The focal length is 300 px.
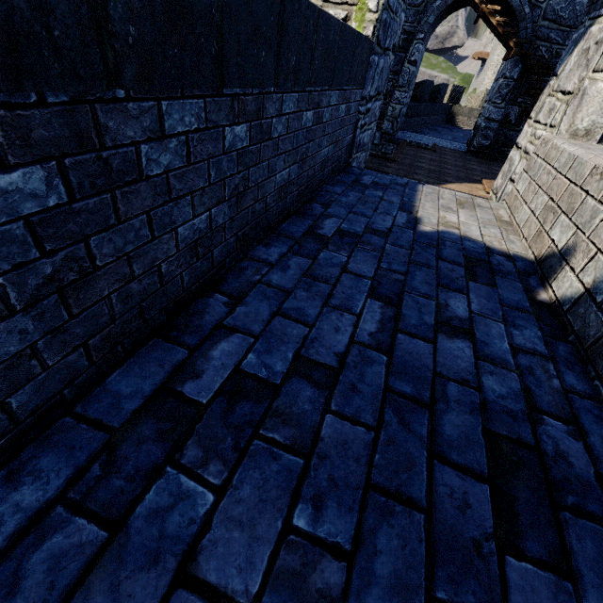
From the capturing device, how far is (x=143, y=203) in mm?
1403

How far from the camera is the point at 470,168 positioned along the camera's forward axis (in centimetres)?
903

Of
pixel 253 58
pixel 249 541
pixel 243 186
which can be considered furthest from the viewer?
pixel 243 186

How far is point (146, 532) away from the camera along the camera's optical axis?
41.4 inches

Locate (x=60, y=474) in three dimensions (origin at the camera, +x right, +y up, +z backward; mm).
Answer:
(-915, -657, -1146)

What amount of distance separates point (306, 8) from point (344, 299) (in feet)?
7.01

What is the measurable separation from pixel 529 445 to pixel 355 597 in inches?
46.3

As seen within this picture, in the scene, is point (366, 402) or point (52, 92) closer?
point (52, 92)

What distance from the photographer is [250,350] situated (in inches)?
68.9

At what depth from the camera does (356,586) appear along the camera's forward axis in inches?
40.3

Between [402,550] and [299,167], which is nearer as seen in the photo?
[402,550]

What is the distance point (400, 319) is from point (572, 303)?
4.81 ft

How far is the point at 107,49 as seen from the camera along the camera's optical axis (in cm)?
104

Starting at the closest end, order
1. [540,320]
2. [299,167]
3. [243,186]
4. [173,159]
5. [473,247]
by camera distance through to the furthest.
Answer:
[173,159]
[243,186]
[540,320]
[299,167]
[473,247]

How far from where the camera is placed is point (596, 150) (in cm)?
337

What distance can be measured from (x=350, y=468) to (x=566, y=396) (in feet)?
5.01

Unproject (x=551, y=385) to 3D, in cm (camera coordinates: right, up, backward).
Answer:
(158, -53, -190)

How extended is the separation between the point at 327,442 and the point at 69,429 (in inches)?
44.1

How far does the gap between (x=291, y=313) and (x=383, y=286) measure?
903 millimetres

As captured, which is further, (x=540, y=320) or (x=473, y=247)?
(x=473, y=247)

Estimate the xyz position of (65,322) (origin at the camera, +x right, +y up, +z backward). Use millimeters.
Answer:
(-964, -87, -1231)

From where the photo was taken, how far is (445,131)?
15883 mm

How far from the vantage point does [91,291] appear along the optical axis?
51.2 inches
